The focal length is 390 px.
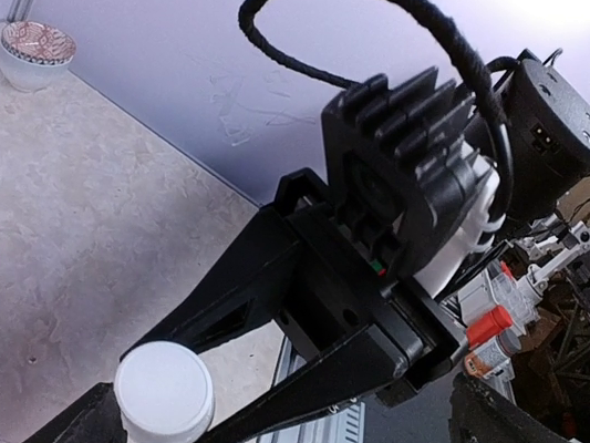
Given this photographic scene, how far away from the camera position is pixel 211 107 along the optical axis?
2.121ft

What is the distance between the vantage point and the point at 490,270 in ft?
2.720

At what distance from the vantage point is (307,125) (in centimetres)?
64.1

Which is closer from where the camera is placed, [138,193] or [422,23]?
[422,23]

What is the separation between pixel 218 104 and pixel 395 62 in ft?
0.996

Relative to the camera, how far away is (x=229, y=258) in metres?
0.135

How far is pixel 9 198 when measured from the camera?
33.2cm

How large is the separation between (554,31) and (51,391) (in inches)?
31.50

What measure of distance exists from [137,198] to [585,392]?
12.235 feet

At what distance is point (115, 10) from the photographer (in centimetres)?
57.6

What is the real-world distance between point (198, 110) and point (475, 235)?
62.5cm

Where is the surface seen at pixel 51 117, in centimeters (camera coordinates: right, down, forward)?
(-33.5, -14.2, 45.3)

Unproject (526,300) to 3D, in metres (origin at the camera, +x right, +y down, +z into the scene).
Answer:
(0.525, 0.181, 0.770)

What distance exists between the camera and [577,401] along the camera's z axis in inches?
99.05

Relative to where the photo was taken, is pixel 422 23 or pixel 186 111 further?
pixel 186 111

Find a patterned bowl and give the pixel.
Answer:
(38,48)

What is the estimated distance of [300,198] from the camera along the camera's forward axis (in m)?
0.161

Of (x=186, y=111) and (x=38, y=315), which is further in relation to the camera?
(x=186, y=111)
